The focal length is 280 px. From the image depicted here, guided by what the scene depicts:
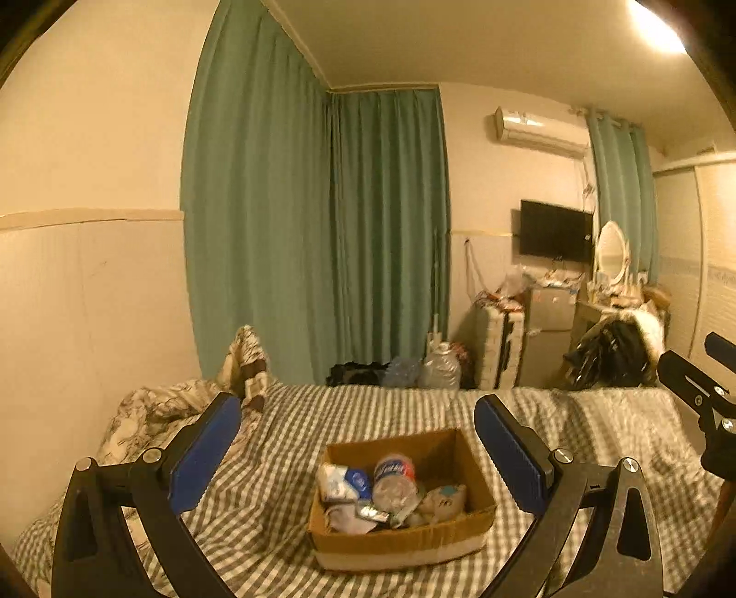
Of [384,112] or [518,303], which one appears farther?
[384,112]

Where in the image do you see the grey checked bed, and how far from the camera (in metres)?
[350,414], 0.619 metres

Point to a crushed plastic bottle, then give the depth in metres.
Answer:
[393, 479], 0.339 metres

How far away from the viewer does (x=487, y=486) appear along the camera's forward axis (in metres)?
0.268

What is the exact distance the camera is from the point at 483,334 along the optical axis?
1829 millimetres

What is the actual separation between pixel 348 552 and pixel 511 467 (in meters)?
0.281

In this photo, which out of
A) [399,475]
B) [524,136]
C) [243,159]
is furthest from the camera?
[524,136]

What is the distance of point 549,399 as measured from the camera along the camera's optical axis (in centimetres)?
55.6

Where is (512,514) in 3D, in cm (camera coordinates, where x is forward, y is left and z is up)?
(30.7, -24.1, -31.0)

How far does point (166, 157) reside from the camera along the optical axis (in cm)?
54.8

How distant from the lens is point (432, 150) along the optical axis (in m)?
1.967

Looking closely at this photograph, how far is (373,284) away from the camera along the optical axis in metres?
2.307

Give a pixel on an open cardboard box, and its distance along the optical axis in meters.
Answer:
(405,545), 0.231 meters

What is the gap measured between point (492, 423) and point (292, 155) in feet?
5.476

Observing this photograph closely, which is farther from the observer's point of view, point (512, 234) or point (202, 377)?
point (512, 234)

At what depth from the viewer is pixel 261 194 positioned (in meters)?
1.140

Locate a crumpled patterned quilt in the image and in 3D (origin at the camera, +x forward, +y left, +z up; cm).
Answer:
(157, 414), at (46.1, 42.1, -21.0)

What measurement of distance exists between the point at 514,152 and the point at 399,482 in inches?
97.06

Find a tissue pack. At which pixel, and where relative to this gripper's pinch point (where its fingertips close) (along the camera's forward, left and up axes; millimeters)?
(341,481), offset (193, 21, -182)

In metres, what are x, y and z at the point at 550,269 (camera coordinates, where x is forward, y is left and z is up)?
(1.891, -1.574, 0.367)

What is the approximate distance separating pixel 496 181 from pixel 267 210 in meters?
1.779

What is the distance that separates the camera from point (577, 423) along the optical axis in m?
0.414
